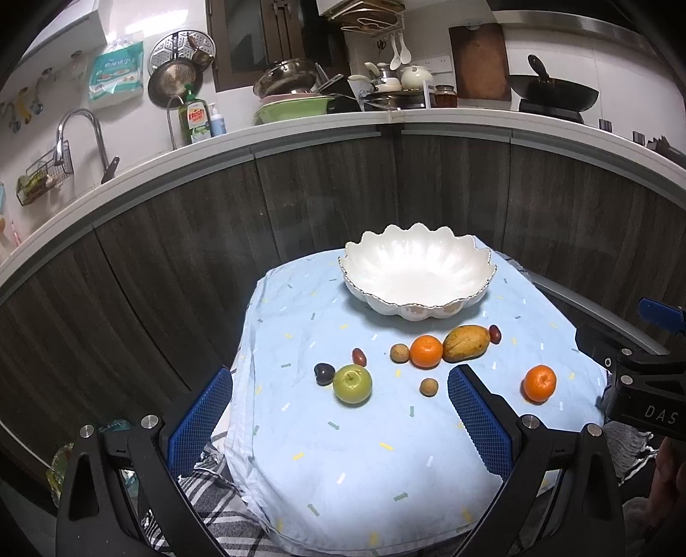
Camera-to-apple range? A rough figure will do. 30 centimetres, roughly.
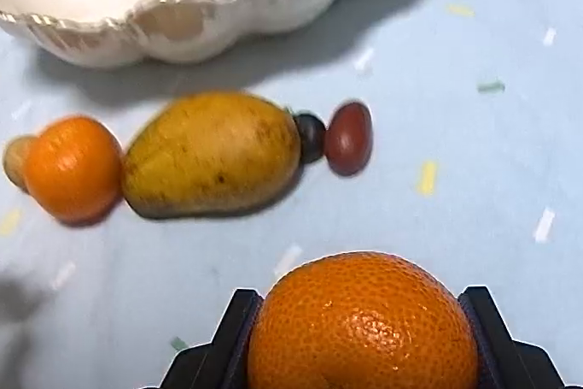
Camera-to-pale blue cloth range? A rough figure will do. 18 centimetres, roughly.
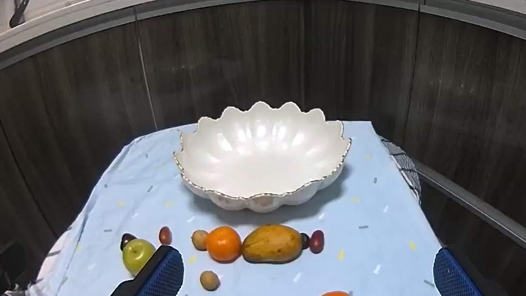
Camera-to-white scalloped bowl range? A rough figure will do. 56 centimetres, roughly.
